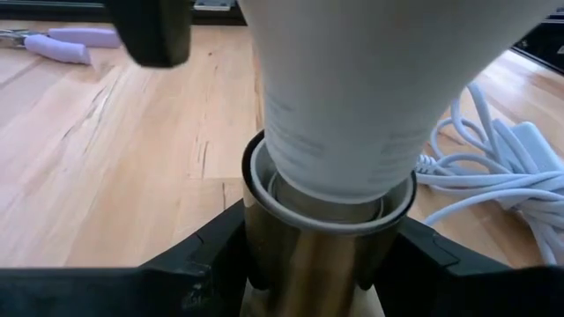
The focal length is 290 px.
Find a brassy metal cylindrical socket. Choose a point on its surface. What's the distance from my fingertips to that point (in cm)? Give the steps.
Where the fingertips would meet: pixel (310, 210), depth ≈ 11.0 cm
Brassy metal cylindrical socket: pixel (320, 241), depth ≈ 6.5 cm
Forward = object depth − fingertip depth = 6.5 − 11.0 = -4.5 cm
Right of the fingertips ≈ -0.2 cm
Down from the fingertips ≈ -0.1 cm
Total distance = √(forward² + right² + down²) = √((-4.5)² + (-0.2)² + (-0.1)²) = 4.5 cm
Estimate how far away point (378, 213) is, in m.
0.070
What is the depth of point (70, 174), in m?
0.166
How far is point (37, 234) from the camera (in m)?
0.135
